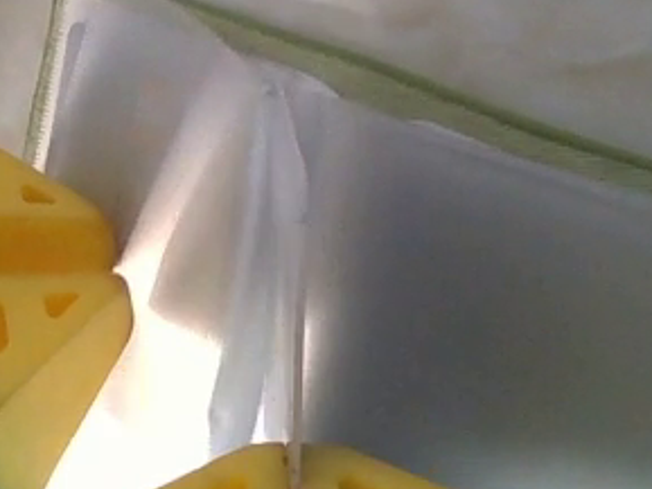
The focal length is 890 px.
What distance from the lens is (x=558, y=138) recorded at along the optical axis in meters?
0.12

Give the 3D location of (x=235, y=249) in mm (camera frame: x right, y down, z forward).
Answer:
(-15, 1, 148)

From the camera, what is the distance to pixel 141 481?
17.3cm

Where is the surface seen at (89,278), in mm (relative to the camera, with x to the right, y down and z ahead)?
(-39, 5, 146)

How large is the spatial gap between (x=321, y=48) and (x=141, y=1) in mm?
43

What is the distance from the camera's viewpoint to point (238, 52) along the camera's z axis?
0.476 ft

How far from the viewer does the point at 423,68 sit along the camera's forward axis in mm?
129

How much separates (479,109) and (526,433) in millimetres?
44

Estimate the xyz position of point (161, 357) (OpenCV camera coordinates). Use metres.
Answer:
(-0.030, 0.020, 0.164)

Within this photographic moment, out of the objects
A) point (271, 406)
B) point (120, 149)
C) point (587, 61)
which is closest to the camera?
point (587, 61)

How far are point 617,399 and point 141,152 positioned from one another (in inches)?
3.60

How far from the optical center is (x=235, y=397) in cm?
15.1

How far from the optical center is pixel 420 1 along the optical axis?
5.01 inches

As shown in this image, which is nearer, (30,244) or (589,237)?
(589,237)

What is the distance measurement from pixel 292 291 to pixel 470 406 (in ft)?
0.10

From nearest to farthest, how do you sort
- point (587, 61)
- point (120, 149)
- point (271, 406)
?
point (587, 61) < point (271, 406) < point (120, 149)

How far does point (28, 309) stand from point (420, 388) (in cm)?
6.0

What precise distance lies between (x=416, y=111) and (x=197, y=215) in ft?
0.15

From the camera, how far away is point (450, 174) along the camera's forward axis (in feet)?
0.40

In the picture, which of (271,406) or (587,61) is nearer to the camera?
(587,61)

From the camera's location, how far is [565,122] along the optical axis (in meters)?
0.12

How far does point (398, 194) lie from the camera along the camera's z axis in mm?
128

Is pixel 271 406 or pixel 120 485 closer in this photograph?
pixel 271 406
